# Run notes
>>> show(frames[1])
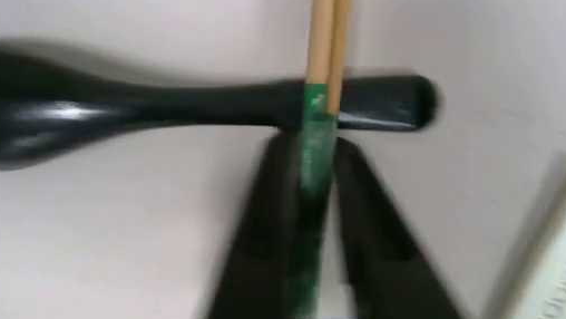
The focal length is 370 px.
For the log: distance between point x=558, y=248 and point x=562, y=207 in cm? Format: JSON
{"result_cm": 1.4}
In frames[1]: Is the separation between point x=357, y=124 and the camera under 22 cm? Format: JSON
{"result": true}
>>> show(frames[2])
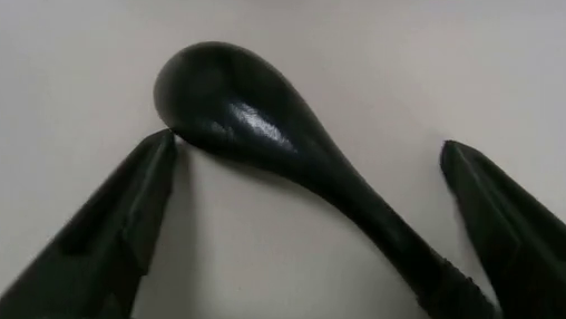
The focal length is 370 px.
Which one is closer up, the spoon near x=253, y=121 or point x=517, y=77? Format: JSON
{"result": "spoon near x=253, y=121"}
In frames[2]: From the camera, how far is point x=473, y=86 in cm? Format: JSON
{"result_cm": 13.9}
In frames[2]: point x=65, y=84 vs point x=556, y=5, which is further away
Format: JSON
{"result": "point x=556, y=5"}
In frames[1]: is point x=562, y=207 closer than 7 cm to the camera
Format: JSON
{"result": false}
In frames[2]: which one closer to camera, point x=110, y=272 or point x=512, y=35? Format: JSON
{"result": "point x=110, y=272"}
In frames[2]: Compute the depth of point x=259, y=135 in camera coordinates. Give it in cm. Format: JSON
{"result_cm": 10.6}
